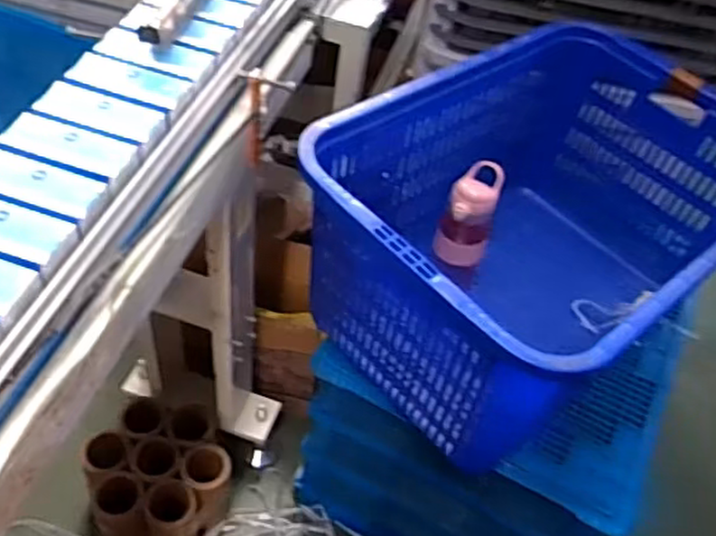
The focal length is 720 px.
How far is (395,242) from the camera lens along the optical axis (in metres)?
0.891

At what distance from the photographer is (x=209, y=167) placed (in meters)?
0.913

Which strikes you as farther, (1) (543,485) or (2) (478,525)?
(2) (478,525)

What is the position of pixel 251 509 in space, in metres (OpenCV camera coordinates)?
(-0.235, 0.532, 1.558)

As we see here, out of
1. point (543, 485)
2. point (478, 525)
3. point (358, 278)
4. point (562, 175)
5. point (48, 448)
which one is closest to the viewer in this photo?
point (48, 448)

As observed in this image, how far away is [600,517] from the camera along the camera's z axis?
3.793 ft

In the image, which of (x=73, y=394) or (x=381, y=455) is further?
(x=381, y=455)

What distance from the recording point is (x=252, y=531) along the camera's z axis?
152.4cm

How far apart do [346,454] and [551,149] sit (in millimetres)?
745

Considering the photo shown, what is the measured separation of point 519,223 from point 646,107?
0.359m

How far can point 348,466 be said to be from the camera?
56.24 inches

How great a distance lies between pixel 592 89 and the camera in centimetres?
139.1

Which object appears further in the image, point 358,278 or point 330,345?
point 330,345

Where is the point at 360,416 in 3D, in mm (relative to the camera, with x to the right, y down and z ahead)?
(5, 267, 1285)

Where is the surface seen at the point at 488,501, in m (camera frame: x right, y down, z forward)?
(0.229, 0.410, 1.260)

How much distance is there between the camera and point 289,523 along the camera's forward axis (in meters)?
1.544

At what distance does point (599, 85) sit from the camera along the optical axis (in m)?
1.382

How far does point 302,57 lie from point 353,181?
0.218 meters

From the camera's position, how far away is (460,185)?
3.727 feet

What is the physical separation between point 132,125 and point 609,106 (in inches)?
37.40

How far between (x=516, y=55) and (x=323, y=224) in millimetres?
480

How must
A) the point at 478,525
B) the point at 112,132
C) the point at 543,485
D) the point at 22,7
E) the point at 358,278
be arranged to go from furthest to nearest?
the point at 22,7
the point at 478,525
the point at 543,485
the point at 358,278
the point at 112,132

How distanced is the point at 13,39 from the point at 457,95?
1.288 meters
